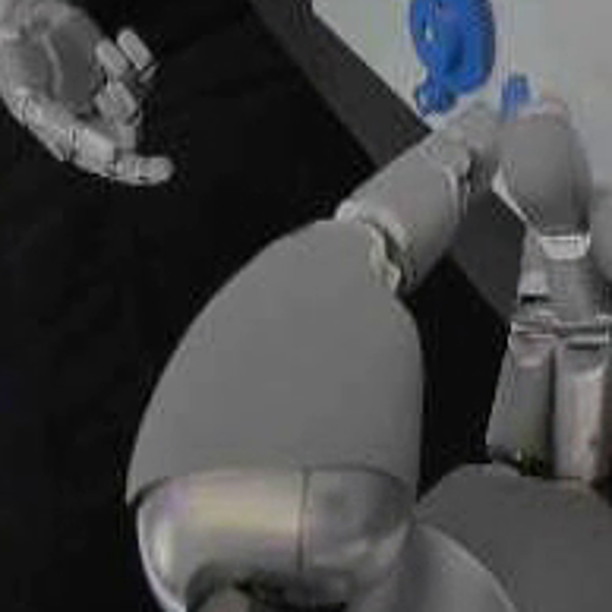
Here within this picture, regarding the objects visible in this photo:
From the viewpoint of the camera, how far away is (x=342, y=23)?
344 mm

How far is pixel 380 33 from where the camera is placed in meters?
0.291

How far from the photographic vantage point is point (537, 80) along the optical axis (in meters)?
0.166

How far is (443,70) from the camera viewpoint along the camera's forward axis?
0.671ft

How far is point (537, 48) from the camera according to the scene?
0.514 feet
